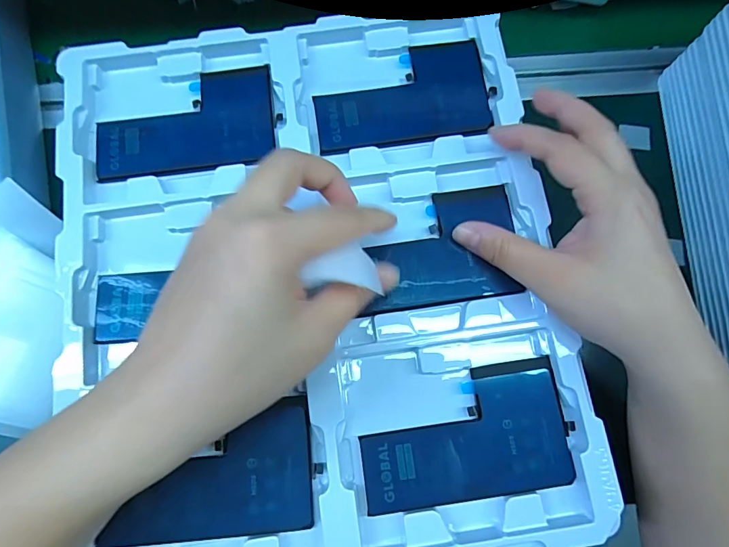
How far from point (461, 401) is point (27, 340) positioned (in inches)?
10.77

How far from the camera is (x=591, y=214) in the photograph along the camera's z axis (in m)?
0.206

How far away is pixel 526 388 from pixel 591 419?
0.113 ft

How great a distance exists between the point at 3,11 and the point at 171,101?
0.197m

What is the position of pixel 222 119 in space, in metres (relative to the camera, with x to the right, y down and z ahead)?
(-0.088, -0.096, 0.265)

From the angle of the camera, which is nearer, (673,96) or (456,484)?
(456,484)

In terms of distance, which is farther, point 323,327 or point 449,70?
point 449,70

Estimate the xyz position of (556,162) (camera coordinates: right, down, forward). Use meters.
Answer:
(0.099, -0.057, 0.218)

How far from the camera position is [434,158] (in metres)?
0.258

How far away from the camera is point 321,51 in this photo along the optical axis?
0.279 metres

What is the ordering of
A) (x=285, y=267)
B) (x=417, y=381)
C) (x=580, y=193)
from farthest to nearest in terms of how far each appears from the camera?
(x=417, y=381) > (x=580, y=193) > (x=285, y=267)

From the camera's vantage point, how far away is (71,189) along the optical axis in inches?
9.74

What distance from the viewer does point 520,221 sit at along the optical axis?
0.823 ft

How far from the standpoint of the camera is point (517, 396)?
22.8cm

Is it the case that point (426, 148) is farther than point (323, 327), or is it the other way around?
point (426, 148)

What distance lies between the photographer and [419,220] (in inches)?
9.97

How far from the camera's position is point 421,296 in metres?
0.242

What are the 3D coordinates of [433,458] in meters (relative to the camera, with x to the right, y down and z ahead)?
(0.037, 0.098, 0.224)

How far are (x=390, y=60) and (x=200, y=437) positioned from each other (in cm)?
24.4

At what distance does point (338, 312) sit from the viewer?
0.618 feet

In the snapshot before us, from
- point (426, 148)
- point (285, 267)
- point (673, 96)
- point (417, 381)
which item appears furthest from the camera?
point (673, 96)

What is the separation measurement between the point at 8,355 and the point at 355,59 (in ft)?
0.962
